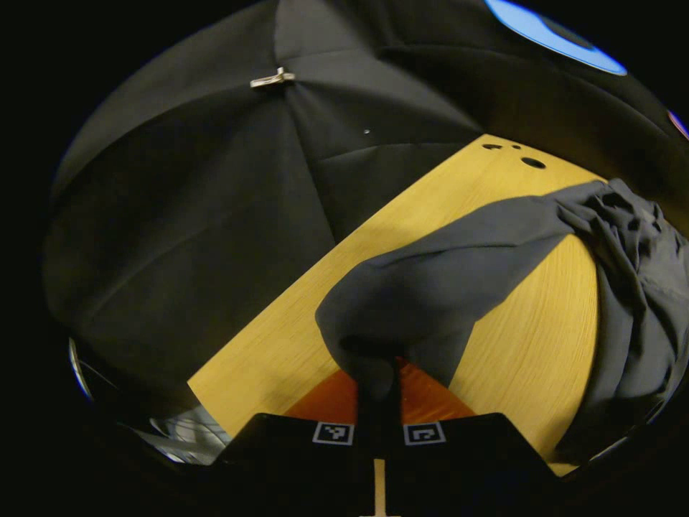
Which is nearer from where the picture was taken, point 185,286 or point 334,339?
point 334,339

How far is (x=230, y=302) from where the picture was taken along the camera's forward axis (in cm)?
60.7

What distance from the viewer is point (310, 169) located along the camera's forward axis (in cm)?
53.9

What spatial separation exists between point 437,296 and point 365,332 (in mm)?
63

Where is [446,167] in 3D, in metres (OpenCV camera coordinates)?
(0.161, -0.172, 0.322)

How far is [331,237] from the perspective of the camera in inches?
27.16

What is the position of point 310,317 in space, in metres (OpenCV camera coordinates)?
(-0.028, 0.052, 0.177)

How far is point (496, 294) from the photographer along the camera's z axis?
6.13 inches

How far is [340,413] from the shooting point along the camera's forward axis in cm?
8.0

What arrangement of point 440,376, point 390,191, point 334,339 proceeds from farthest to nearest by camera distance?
point 390,191, point 334,339, point 440,376

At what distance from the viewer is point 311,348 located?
6.16 inches

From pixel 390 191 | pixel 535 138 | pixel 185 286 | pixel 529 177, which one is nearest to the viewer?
pixel 529 177

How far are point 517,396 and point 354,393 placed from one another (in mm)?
115

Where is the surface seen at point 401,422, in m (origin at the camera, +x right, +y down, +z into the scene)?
(0.020, 0.077, 0.069)

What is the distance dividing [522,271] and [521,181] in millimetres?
215

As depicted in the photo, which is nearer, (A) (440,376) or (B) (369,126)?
(A) (440,376)

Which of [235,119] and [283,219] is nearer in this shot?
[235,119]

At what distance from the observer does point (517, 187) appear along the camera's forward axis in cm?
25.0

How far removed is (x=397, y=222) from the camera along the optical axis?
0.792 ft

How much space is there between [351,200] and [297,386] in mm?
558

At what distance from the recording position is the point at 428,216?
241 millimetres

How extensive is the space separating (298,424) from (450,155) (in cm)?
66.2

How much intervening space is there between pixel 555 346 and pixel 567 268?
0.332 ft
